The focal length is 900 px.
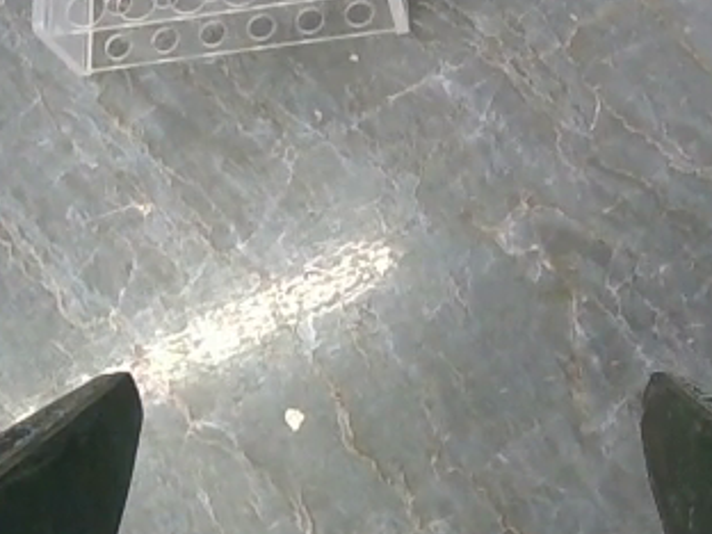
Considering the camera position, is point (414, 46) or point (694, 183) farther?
point (414, 46)

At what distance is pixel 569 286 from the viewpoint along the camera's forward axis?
30.1 cm

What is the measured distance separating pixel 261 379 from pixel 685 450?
0.20 m

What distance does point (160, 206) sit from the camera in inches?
13.23

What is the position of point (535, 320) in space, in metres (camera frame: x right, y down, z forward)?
(0.061, 0.018, 0.301)

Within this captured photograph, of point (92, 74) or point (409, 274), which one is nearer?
point (409, 274)

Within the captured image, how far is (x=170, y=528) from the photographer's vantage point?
11.96 inches

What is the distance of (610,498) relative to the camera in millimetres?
281

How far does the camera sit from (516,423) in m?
0.29

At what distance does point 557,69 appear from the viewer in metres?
0.32

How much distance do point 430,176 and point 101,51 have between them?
0.13 metres

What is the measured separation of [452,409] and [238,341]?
0.260 feet

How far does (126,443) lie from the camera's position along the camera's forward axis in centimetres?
14.8

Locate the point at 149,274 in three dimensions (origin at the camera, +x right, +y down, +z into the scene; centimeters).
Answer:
(-7.5, 0.3, 33.0)

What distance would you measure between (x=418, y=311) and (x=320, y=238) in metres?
0.04

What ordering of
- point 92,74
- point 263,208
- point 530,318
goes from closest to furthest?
point 530,318 < point 263,208 < point 92,74

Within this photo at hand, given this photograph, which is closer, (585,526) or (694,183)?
(585,526)

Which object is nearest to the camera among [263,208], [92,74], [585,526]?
[585,526]

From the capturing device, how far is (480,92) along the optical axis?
1.069 ft

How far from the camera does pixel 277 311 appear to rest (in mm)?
317

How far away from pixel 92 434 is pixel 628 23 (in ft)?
0.86

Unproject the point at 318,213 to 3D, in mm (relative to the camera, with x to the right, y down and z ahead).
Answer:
(-13, -19, 324)

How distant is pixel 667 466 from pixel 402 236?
18.9cm
